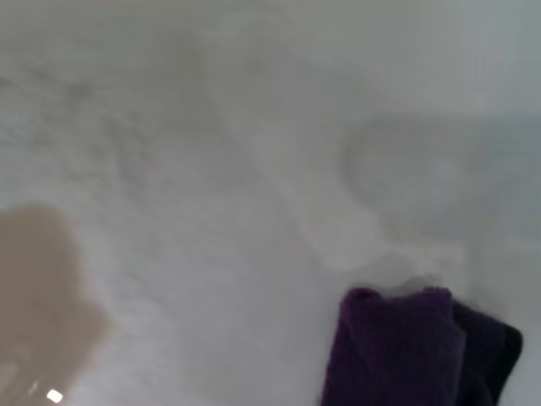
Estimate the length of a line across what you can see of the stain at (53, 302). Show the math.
True size ≈ 7.9 cm
Opposite edges: (53, 208), (53, 388)
Apparent size = 388 - 208 = 180 px
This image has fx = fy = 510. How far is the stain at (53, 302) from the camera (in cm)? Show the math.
Distance = focal length × true size / apparent size = 510 × 7.9 / 180 = 22.4 cm
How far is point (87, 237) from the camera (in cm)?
23.4
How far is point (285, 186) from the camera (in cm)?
24.6
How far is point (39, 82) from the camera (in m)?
0.240
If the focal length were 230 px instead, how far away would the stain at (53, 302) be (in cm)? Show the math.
Distance = focal length × true size / apparent size = 230 × 7.9 / 180 = 10.1 cm
